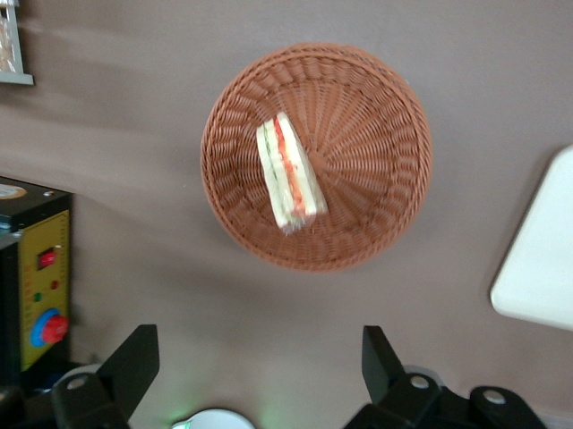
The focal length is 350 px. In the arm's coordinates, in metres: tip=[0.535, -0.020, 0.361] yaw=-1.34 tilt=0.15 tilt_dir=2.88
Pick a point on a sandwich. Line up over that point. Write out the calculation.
Sandwich: at (289, 174)
Where the gripper would land: (291, 204)
Gap right in the image ≈ -0.004 m
Gap up in the image ≈ 0.029 m
Image right, in the arm's axes = (cos(yaw), sin(yaw)) = (cos(-1.34), sin(-1.34)) = (0.229, -0.973)
Image up, in the arm's axes = (-sin(yaw), cos(yaw)) = (0.973, 0.229)
Move = gap right · image right + gap up · image up = -0.004 · (0.229, -0.973) + 0.029 · (0.973, 0.229) = (0.027, 0.011) m
Target = tip + move = (0.535, -0.020) + (0.027, 0.011) = (0.562, -0.009) m
Length of the move = √(0.027² + 0.011²) = 0.029 m
Lined up before the move (within 0.02 m)? 0.029 ≥ 0.02, so no
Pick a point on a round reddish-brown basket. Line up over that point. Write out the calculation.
Round reddish-brown basket: at (376, 134)
Where the gripper would land: (291, 204)
Gap right in the image ≈ 0.108 m
Gap up in the image ≈ 0.070 m
Image right, in the arm's axes = (cos(yaw), sin(yaw)) = (cos(-1.34), sin(-1.34)) = (0.229, -0.973)
Image up, in the arm's axes = (-sin(yaw), cos(yaw)) = (0.973, 0.229)
Move = gap right · image right + gap up · image up = 0.108 · (0.229, -0.973) + 0.070 · (0.973, 0.229) = (0.093, -0.089) m
Target = tip + move = (0.535, -0.020) + (0.093, -0.089) = (0.628, -0.109) m
Length of the move = √(0.093² + (-0.089)²) = 0.129 m
Lined up before the move (within 0.02 m)? 0.129 ≥ 0.02, so no
